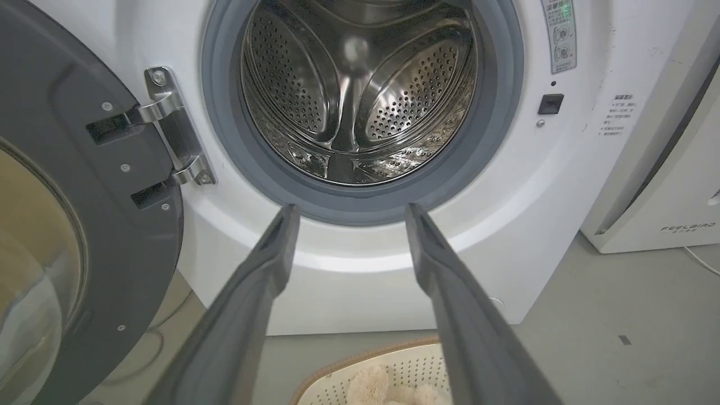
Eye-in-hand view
The image puts the spot at 189,266 at a depth of 0.429 meters.
The image puts the spot at 505,88 at a depth of 0.282 meters.
The image puts the spot at 646,372 at a depth of 0.483 meters.
The image puts the spot at 49,185 at a depth of 0.223 meters.
The image puts the spot at 654,270 at a depth of 0.648 meters.
The image puts the spot at 327,200 at a depth of 0.413 meters.
distance from the spot at 49,185 to the spot at 505,88 is roughly 0.434 meters
